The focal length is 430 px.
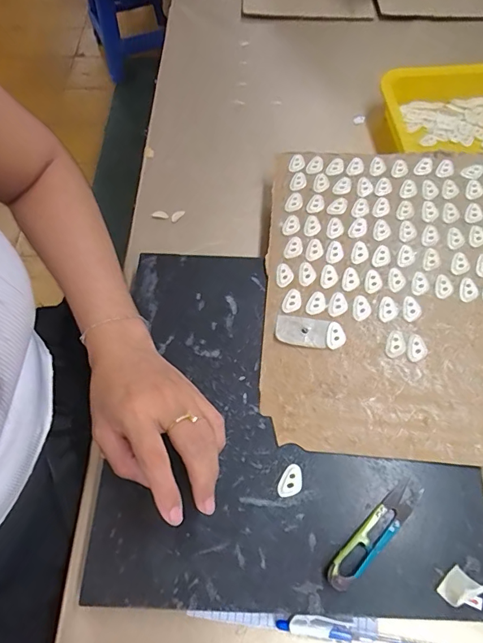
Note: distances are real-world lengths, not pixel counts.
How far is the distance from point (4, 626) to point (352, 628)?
276mm

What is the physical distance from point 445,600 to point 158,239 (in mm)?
412

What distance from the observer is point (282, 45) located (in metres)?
0.660

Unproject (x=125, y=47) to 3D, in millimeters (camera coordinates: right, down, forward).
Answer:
(-435, -1028, 1627)

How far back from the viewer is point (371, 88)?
2.076 feet

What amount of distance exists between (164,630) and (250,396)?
184mm

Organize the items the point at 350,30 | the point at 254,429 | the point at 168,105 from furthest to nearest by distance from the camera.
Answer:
the point at 350,30, the point at 168,105, the point at 254,429

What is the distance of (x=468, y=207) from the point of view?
44.1cm

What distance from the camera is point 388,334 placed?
390 mm

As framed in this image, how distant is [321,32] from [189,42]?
7.92 inches

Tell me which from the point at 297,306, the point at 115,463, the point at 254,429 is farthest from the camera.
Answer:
the point at 297,306

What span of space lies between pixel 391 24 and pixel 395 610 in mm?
771

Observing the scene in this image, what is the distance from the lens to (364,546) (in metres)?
0.320

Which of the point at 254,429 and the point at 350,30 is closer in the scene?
the point at 254,429

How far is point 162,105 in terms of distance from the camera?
0.578m

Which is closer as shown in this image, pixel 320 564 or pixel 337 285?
pixel 320 564

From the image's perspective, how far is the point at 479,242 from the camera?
428mm

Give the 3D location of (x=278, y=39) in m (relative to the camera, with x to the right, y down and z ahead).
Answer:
(0.056, -0.427, 0.658)

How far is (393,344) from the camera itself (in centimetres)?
38.5

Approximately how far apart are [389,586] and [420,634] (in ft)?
0.142

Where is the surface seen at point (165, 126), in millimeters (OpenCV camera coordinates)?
(-98, -252, 561)

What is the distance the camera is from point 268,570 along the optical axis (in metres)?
0.317

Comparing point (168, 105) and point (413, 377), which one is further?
point (168, 105)
